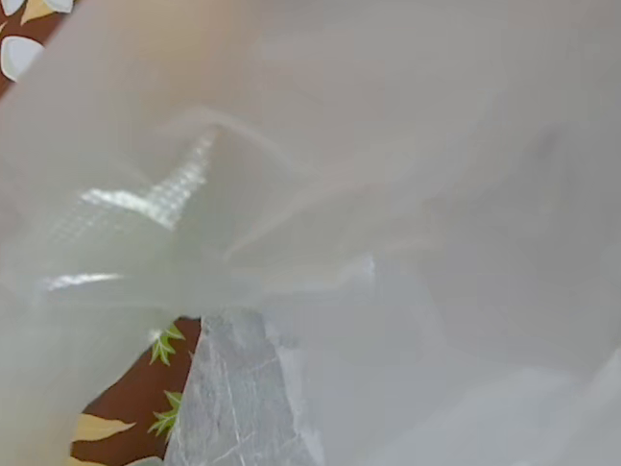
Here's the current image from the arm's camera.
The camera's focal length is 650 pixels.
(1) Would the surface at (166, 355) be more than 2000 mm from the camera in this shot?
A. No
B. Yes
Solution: A. No
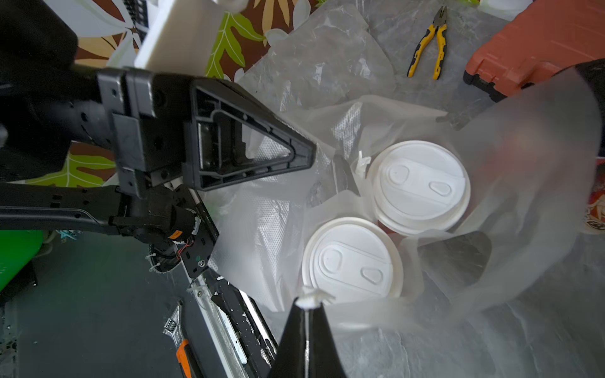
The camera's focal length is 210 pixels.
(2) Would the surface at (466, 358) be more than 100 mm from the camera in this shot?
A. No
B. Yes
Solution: B. Yes
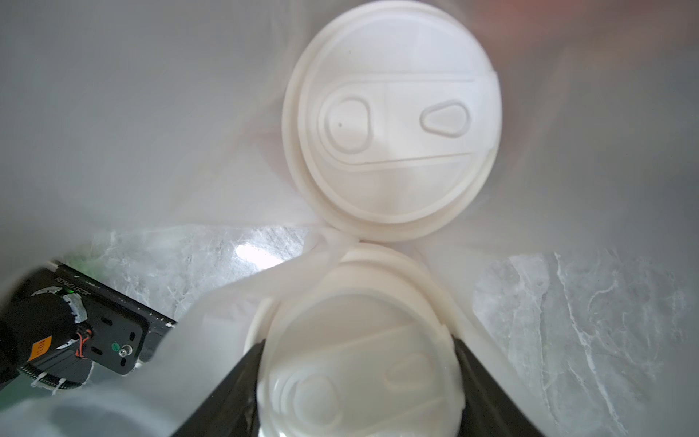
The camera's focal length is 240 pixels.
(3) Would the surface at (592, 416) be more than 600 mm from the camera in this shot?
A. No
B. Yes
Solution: A. No
